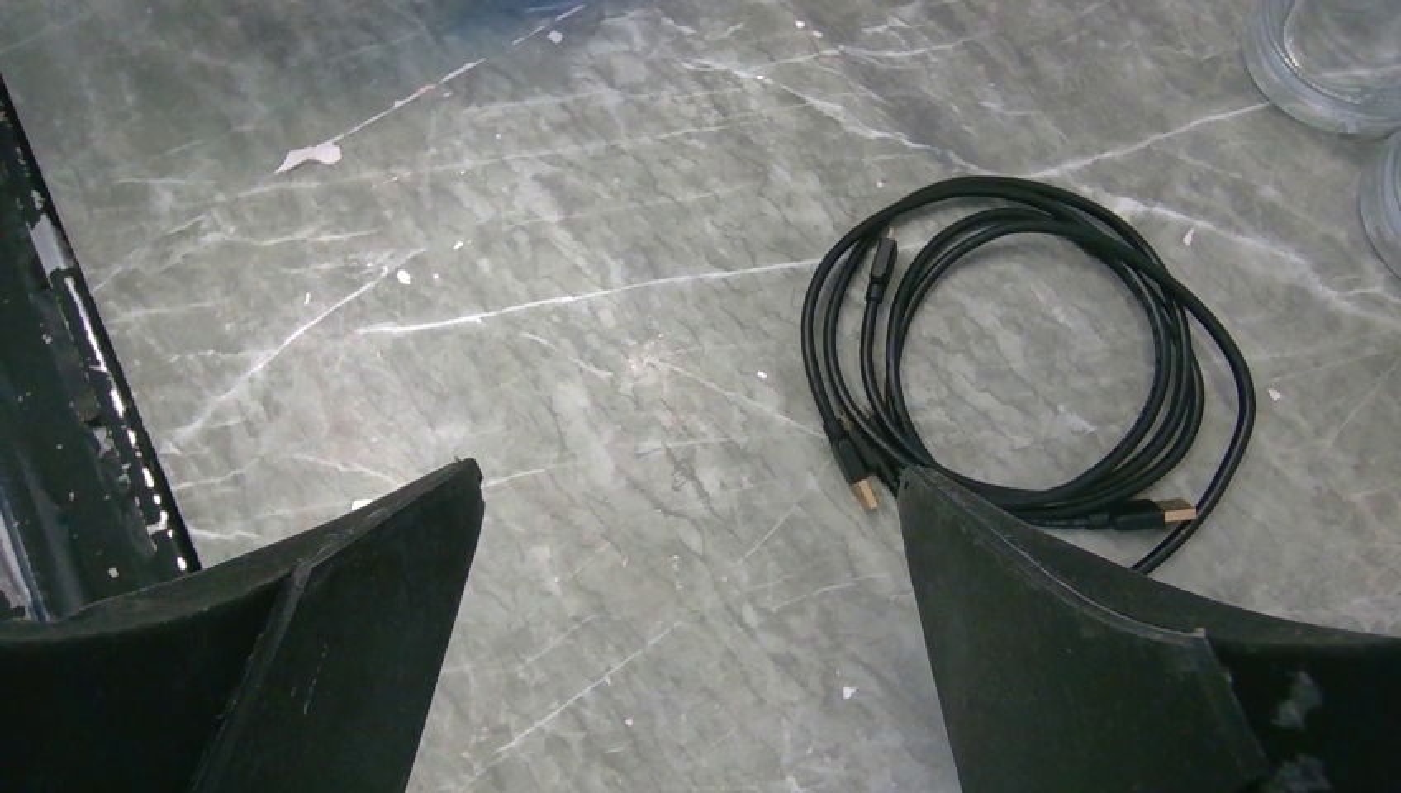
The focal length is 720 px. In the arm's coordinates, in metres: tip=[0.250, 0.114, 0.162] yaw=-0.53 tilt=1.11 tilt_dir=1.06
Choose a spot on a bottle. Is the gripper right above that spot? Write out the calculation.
Bottle: at (1320, 42)
Spot straight below the gripper: (716, 525)
Error right in the picture ~ 0.286 m
Error up in the picture ~ 0.223 m
Picture right, in the arm's axes = (cos(yaw), sin(yaw)) = (cos(-0.53), sin(-0.53)) = (0.863, -0.506)
Picture up, in the arm's axes = (-sin(yaw), cos(yaw)) = (0.506, 0.863)
Move = error right * picture right + error up * picture up = 0.286 * (0.863, -0.506) + 0.223 * (0.506, 0.863) = (0.360, 0.048) m
Goal = tip + move = (0.250, 0.114) + (0.360, 0.048) = (0.610, 0.162) m
Distance to move = sqrt(0.360**2 + 0.048**2) = 0.363 m
Lined up (within 0.02 m)? 0.363 >= 0.02, so no
